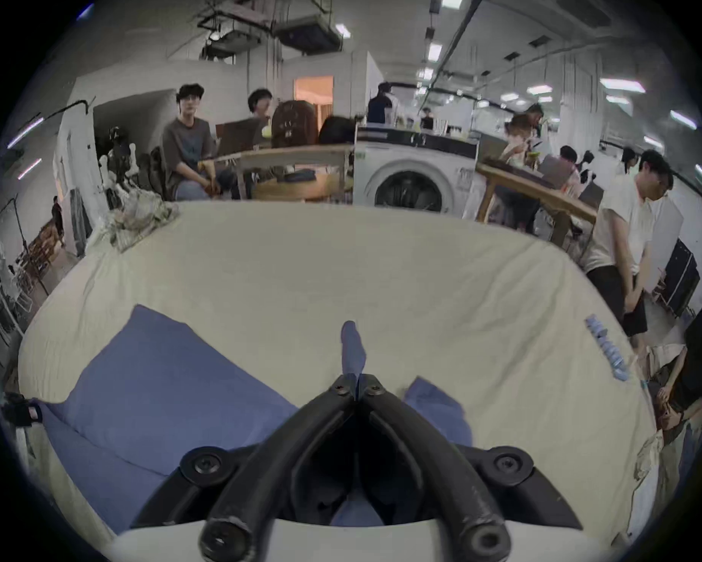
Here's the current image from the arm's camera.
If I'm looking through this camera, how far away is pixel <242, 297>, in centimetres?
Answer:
I'd say 33.6 centimetres.
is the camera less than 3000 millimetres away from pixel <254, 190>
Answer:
Yes
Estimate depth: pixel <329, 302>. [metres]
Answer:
0.334 metres or so.
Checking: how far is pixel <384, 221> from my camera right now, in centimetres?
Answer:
Approximately 59.8 centimetres.
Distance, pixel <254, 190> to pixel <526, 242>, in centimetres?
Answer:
That's roughly 164.1 centimetres.
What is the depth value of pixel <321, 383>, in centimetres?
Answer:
I'd estimate 23.0 centimetres.
